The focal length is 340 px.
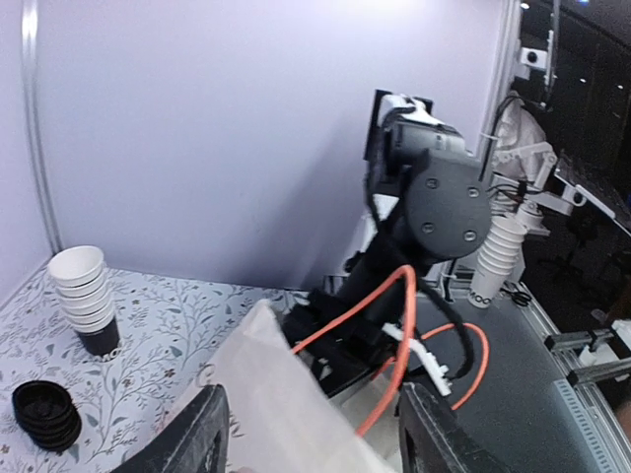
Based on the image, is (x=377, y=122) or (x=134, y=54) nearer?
(x=377, y=122)

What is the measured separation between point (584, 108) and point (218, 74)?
12.701 feet

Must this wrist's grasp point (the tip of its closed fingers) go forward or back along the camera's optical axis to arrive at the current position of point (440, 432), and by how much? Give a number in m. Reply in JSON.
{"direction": "back", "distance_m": 0.029}

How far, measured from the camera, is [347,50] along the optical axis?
1.835ft

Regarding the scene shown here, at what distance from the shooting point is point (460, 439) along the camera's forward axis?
0.198 feet

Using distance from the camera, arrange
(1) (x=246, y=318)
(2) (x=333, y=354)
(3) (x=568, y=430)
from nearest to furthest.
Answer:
(2) (x=333, y=354) < (1) (x=246, y=318) < (3) (x=568, y=430)

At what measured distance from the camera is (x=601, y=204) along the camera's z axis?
36.0cm

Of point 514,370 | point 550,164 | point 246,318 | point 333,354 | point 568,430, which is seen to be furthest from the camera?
point 550,164

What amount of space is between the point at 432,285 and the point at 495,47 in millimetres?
567

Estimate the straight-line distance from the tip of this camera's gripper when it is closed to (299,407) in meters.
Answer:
0.11

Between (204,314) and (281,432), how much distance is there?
47.6 cm

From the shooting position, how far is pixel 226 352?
257 mm

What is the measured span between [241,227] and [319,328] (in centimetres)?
53.0

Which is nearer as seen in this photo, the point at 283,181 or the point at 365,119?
the point at 365,119

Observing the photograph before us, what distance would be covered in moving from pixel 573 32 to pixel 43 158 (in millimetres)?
4247

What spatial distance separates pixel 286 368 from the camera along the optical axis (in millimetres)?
212

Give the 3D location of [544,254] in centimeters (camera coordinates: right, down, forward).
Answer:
(221.9, 22.0, 268.7)

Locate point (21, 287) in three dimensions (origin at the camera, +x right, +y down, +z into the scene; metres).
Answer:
(-0.685, 0.131, 0.576)

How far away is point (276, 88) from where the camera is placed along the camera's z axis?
0.59m

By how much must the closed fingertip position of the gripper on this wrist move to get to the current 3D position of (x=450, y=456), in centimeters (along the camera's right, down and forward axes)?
(2.9, -0.4, -3.8)

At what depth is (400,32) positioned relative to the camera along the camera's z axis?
540 mm

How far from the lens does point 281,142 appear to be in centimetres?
64.1

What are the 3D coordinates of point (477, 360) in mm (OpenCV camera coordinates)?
(323, 251, 571)

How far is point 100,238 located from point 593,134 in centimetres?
419.3

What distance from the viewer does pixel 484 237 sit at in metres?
0.18

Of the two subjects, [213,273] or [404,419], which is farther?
[213,273]

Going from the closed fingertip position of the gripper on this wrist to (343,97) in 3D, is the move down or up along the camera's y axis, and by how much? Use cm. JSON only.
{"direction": "up", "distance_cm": 30.7}
